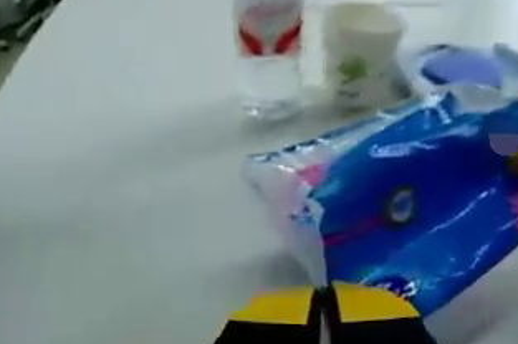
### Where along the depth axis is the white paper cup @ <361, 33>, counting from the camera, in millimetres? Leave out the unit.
264

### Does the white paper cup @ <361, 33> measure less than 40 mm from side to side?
no

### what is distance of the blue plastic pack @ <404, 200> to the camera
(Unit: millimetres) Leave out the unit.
144

